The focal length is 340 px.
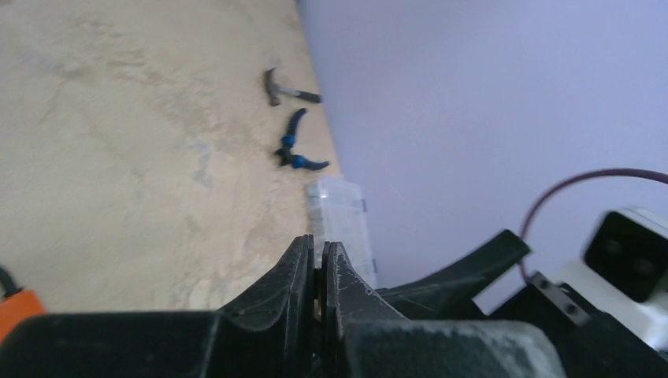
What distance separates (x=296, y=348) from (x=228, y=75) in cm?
48.2

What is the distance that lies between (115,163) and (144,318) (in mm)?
346

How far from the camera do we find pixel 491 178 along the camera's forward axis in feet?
2.024

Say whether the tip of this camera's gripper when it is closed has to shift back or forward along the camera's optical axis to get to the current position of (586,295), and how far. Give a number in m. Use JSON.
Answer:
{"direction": "forward", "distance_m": 0.058}

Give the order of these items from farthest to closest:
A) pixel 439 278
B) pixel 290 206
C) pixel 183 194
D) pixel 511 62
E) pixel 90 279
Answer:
1. pixel 511 62
2. pixel 290 206
3. pixel 183 194
4. pixel 90 279
5. pixel 439 278

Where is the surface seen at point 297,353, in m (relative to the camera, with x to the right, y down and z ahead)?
(-0.010, 0.037, 0.078)

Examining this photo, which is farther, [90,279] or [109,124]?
[109,124]

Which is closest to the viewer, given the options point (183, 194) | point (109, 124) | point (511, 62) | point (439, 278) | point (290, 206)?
point (439, 278)

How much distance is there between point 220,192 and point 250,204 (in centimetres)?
5.0

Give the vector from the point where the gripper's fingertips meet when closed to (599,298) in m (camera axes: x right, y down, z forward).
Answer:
(0.165, 0.040, 0.053)

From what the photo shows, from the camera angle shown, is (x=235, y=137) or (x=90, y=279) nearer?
(x=90, y=279)

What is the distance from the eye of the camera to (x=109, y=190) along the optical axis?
306 mm

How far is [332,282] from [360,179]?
0.653 m

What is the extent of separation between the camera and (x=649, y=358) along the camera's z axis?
16.1 centimetres

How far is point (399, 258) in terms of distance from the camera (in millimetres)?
716

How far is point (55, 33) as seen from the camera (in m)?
0.300

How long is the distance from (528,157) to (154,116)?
57.6 cm

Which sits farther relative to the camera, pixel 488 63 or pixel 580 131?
pixel 488 63

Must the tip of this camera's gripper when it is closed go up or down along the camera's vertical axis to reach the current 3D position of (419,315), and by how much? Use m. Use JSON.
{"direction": "down", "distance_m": 0.047}

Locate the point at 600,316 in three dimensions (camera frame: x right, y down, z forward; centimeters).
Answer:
(14.4, 6.8, 18.4)

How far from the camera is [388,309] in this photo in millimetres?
75

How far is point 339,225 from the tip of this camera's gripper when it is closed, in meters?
0.422

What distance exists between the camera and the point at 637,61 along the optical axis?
1.662 feet

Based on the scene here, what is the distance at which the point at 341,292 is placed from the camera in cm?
8.6

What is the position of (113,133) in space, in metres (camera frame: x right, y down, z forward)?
(-0.217, -0.056, 0.323)

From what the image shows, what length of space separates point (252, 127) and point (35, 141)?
0.874 ft

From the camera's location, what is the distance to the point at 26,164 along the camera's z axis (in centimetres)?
26.0
